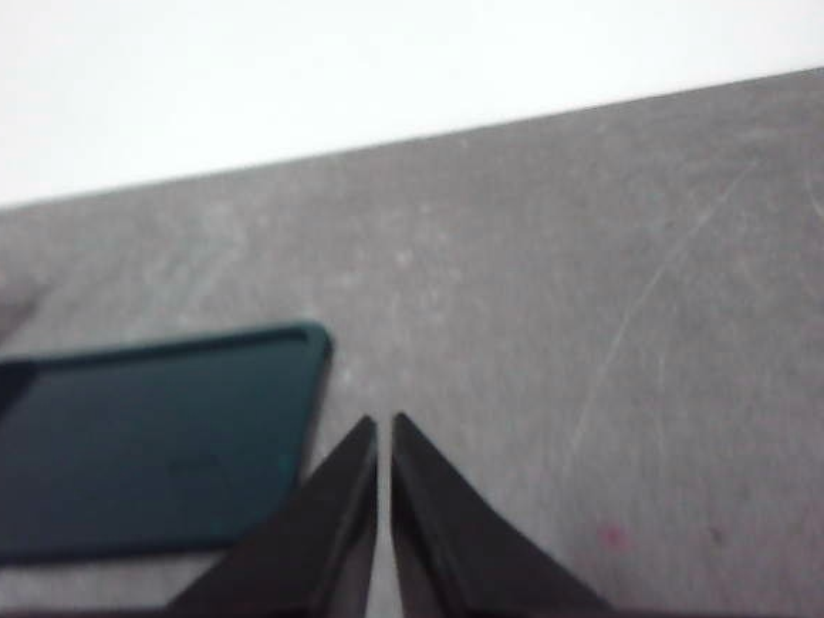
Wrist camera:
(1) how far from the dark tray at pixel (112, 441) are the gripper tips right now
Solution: 0.282 meters
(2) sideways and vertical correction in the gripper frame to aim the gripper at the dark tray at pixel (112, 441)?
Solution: 0.148 meters to the left, 0.138 meters down
